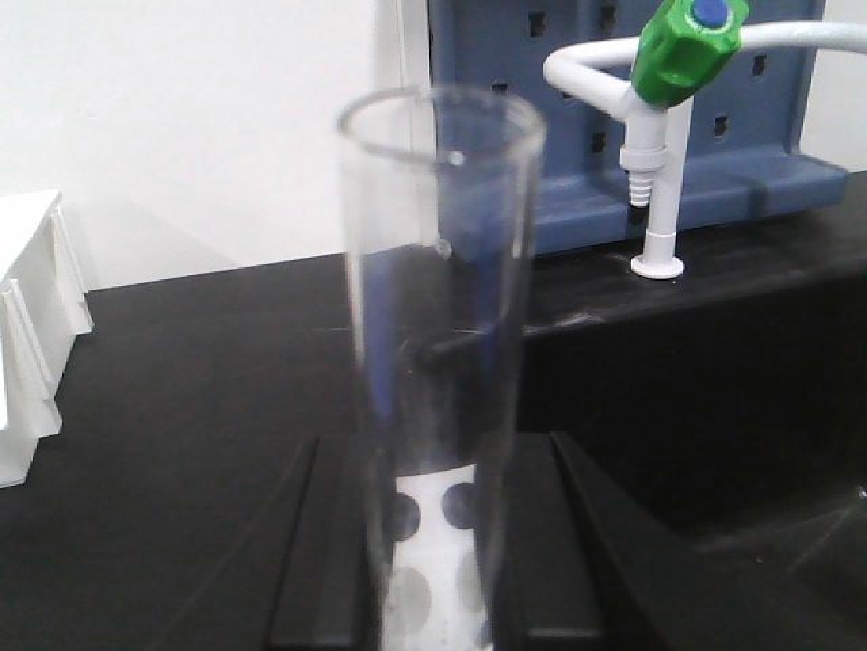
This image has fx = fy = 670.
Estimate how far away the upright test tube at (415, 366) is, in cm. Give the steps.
Real span ~ 2.1 cm
Opposite edges: (355, 366), (519, 366)
Span in pixels = 519 - 355 = 164 px
Depth = focal length * real span / span in pixels = 670 * 2.1 / 164 = 8.6 cm
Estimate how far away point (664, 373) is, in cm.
54.9
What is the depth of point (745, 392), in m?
0.581
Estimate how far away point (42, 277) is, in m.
0.455
